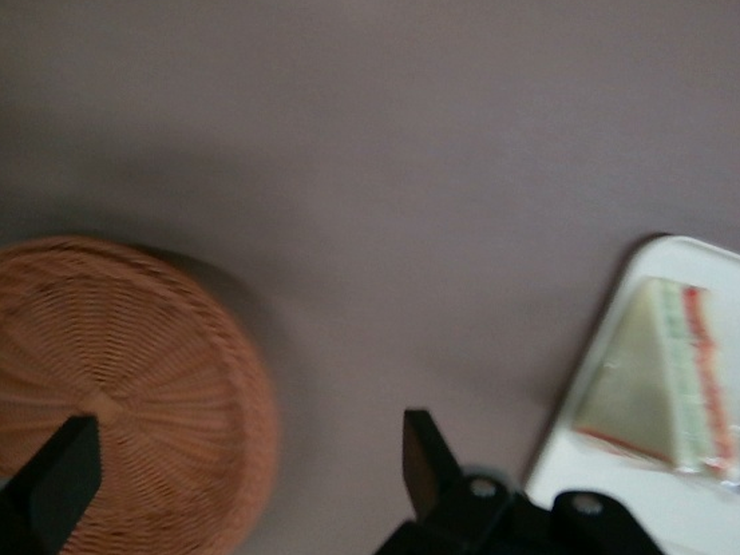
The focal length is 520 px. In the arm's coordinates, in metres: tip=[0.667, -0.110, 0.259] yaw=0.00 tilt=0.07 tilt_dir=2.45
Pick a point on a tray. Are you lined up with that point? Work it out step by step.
Tray: pixel (695, 500)
Going straight down, the gripper lands at: (322, 271)
Offset right in the picture ≈ 0.310 m
Offset up in the picture ≈ -0.196 m
Picture right, in the arm's axes = (cos(yaw), sin(yaw)) = (cos(0.00), sin(0.00)) = (1.000, 0.000)
Picture up, in the arm's axes = (-sin(yaw), cos(yaw)) = (0.000, 1.000)
Move = offset right × picture right + offset up × picture up = 0.310 × (1.000, 0.000) + (-0.196) × (0.000, 1.000) = (0.310, -0.196) m
Goal = tip + move = (0.667, -0.110) + (0.310, -0.196) = (0.977, -0.306) m
Length of the move = √(0.310² + (-0.196)²) = 0.367 m
Lined up (within 0.02 m)? 0.367 ≥ 0.02, so no
